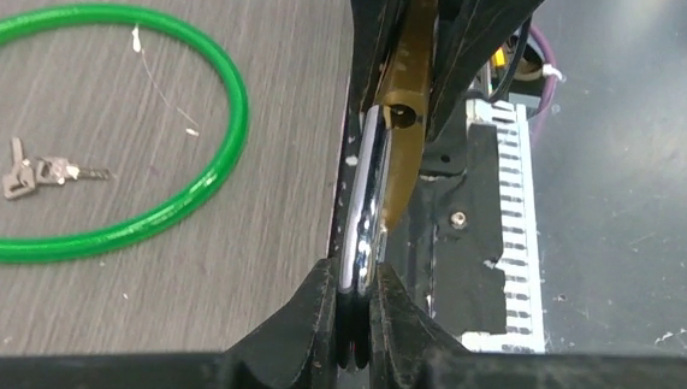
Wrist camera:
what depth is point [175, 181] at
approx. 12.6 inches
Tell me which of point [667, 96] and point [380, 29] sits nearer to the lens.
point [380, 29]
distance from camera to point [142, 15]?
approx. 14.5 inches
does the camera sit more than 2.6 inches from point [384, 60]
yes
Tell me how far into the scene point [290, 121] sits, measured from the camera.
approx. 13.8 inches
If I'm looking through this camera, how far away is point [332, 28]?
approx. 15.4 inches
Based on this photo, what's the distance between point [142, 15] and point [384, 60]?
approx. 10.9 inches
Please give distance of point [380, 29] from point [290, 121].
approx. 8.4 inches
